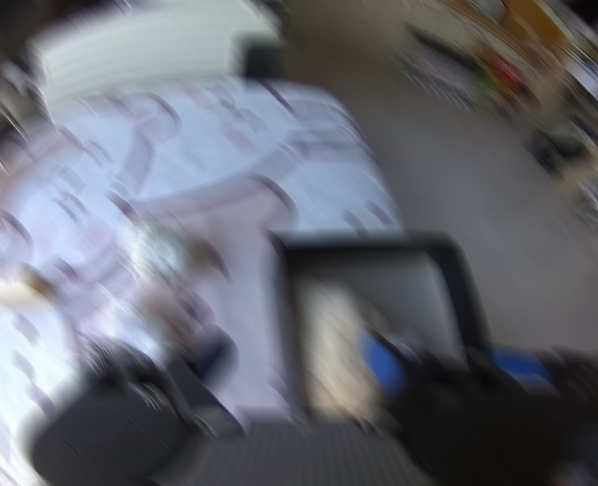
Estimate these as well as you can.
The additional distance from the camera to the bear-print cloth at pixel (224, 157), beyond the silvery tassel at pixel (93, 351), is 16 cm.
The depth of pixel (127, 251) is 22 cm.
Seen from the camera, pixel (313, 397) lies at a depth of 18 cm.
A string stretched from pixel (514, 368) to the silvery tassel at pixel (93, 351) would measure 33 cm.
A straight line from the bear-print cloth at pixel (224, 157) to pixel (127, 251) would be 19 cm long.
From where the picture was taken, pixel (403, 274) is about 31 cm away.
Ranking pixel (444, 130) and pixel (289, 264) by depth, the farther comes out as pixel (444, 130).
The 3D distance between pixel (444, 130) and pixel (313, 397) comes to 106 cm.
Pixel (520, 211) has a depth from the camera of 75 cm.
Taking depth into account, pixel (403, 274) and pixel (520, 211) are 84 cm apart.
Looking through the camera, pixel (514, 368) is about 15 cm away.
